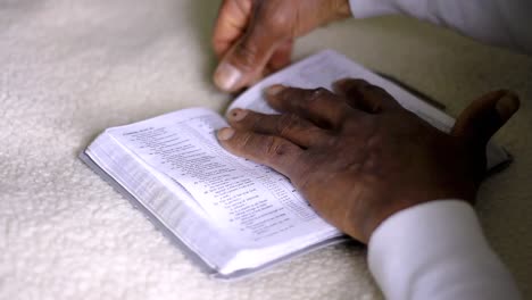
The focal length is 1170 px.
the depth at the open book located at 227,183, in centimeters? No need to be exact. About 82 centimeters.
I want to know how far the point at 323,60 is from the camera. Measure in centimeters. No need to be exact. 98 centimeters from the camera.
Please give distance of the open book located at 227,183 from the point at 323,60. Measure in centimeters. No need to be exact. Somewhere around 20 centimeters.
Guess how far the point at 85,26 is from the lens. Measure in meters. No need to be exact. Close to 1.06 meters.
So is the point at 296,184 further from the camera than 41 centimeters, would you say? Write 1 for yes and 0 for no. 1
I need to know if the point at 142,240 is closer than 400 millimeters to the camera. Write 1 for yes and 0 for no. 0
